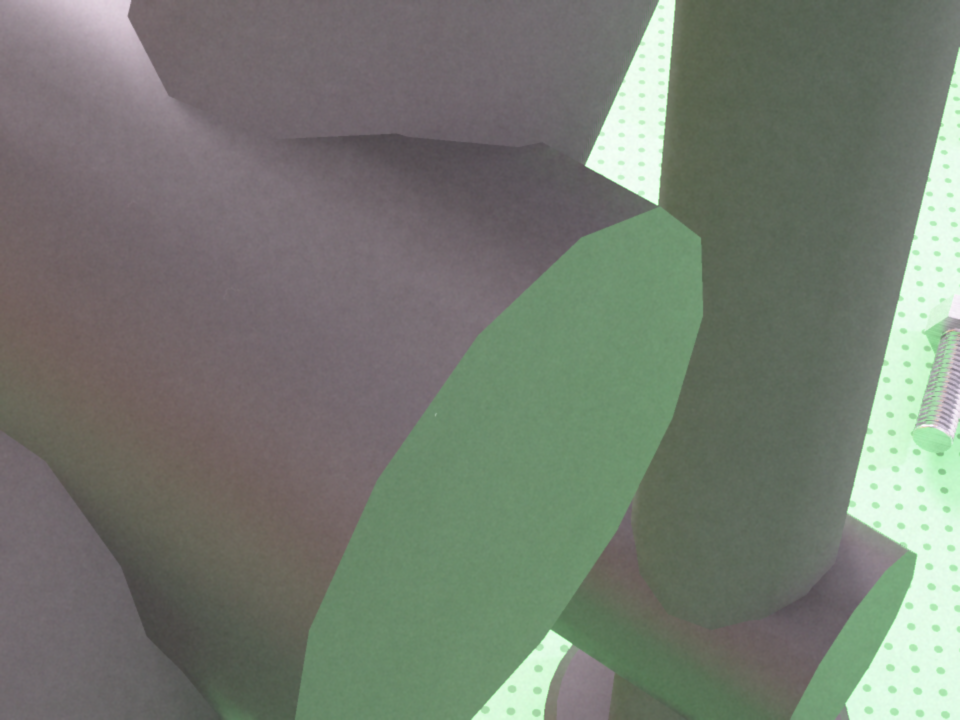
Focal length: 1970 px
Can you estimate how far the bolt at <941, 380> is from the spot at <641, 713>? Use cm. Round it.
23
Can you estimate how far the spot at <21, 167> is from the spot at <839, 140>? Use cm. Round it.
22
Can you estimate how far the spot at <929, 43> is from the spot at <853, 426>? Use cm. Round it.
13
